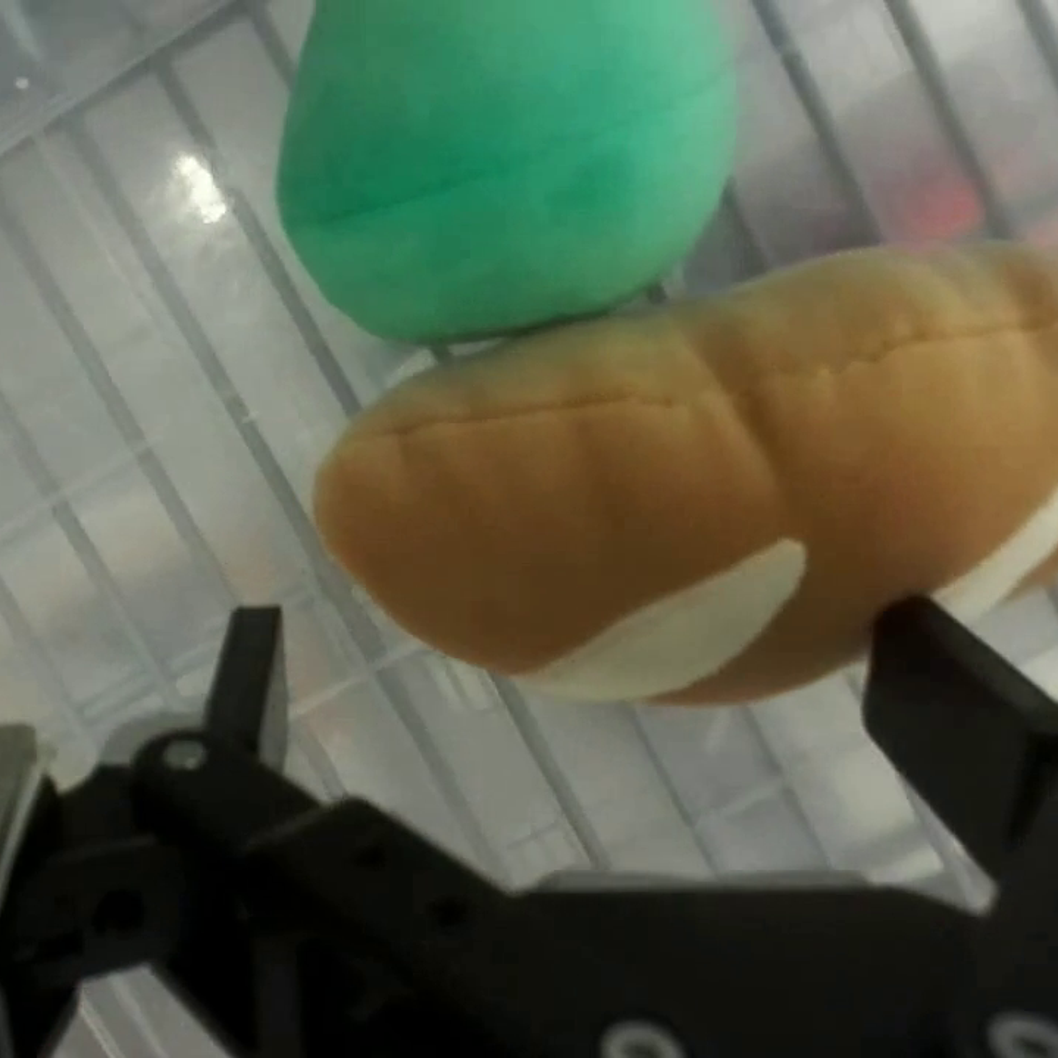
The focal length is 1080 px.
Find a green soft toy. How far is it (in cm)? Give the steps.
Location: (507, 163)
Endpoints: (278, 172), (731, 172)
Span in pixels = 731 - 278 = 453 px
Physical span ~ 6.5 cm
Depth = focal length * physical span / span in pixels = 1080 * 6.5 / 453 = 15.5 cm
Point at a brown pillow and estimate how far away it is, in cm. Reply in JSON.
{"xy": [698, 470], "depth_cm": 13.9}
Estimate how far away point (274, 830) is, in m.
0.10
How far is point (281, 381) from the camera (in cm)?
20.4
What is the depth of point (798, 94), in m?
0.19
